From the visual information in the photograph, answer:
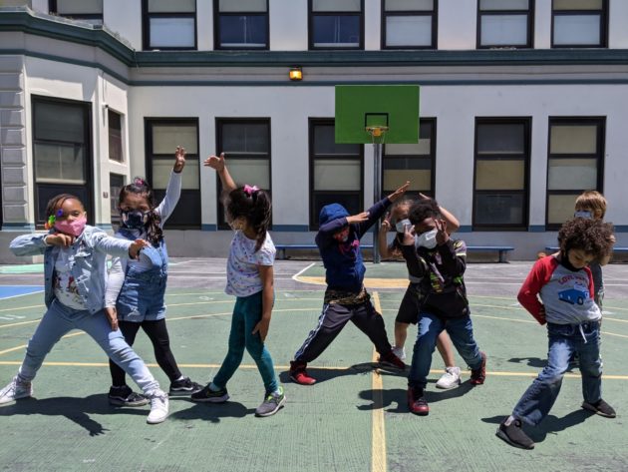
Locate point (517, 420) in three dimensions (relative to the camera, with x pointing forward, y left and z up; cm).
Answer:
(332, -129, -116)

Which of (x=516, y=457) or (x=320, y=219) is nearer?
(x=516, y=457)

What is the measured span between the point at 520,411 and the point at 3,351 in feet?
16.1

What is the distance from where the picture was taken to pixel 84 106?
1386 cm

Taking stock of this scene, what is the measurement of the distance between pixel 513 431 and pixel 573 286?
39.3 inches

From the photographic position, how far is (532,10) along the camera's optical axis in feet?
51.0

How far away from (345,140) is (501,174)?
16.7ft

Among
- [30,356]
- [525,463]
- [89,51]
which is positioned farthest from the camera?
[89,51]

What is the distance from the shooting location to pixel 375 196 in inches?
541

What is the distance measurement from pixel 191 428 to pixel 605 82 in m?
16.0

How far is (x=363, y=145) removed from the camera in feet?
52.1

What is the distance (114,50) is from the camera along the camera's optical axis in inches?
567

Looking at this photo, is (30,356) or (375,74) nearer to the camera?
(30,356)

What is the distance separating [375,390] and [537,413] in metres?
1.35

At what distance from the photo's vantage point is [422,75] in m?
15.4

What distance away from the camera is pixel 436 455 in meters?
3.16

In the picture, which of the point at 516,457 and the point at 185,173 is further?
the point at 185,173

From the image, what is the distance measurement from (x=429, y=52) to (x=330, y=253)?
12.6 meters

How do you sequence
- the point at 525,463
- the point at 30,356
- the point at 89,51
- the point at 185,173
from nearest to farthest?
the point at 525,463, the point at 30,356, the point at 89,51, the point at 185,173

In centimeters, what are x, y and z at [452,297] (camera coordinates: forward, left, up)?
(390, -103, -46)

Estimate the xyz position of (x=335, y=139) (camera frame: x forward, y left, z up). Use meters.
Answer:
(14.69, -0.60, 2.70)

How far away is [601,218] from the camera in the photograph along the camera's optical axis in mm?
4578

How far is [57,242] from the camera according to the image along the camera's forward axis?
3.43 m
